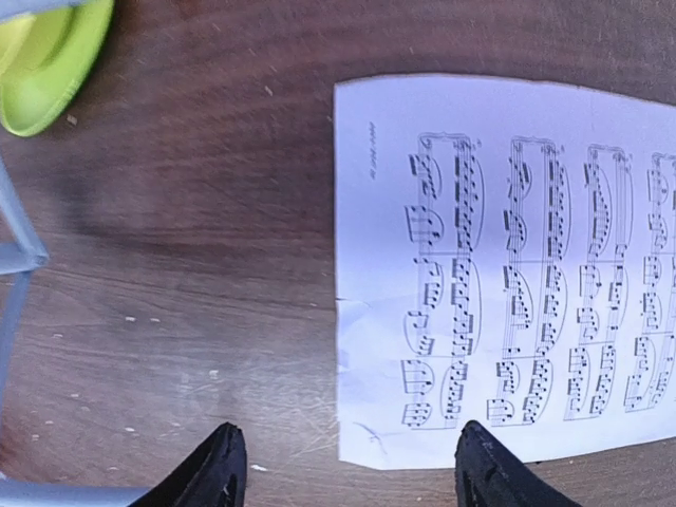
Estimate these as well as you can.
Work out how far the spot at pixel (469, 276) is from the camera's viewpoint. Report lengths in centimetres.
around 17 cm

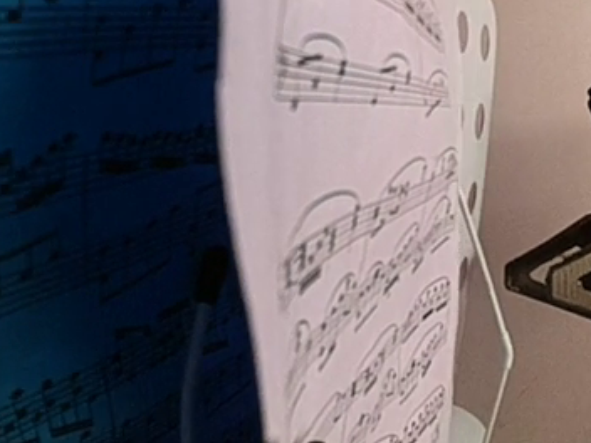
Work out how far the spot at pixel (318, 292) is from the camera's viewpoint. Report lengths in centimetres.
around 10 cm

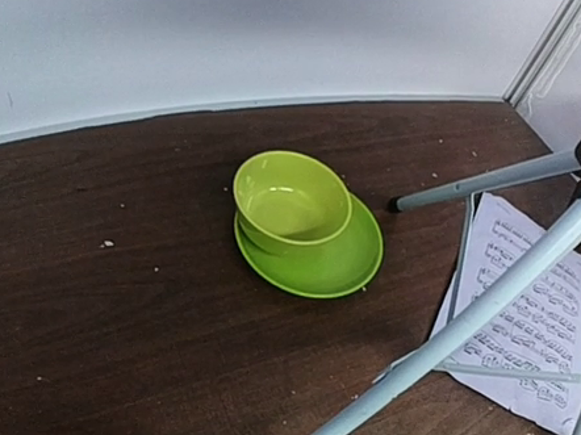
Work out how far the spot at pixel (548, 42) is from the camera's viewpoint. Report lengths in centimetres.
around 71 cm

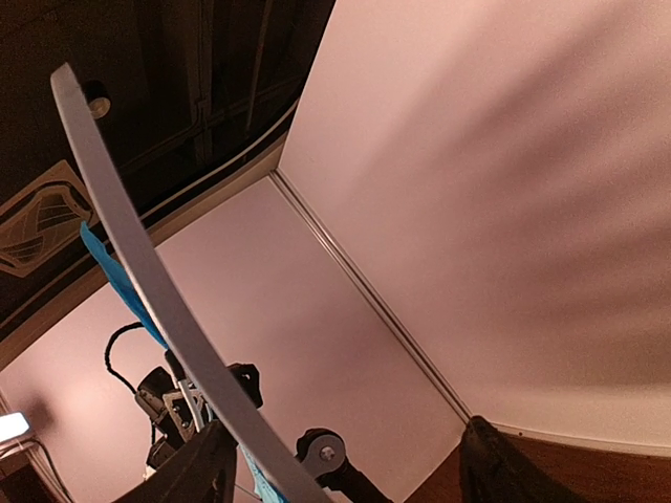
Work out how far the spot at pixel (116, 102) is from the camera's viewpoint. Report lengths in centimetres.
around 210 cm

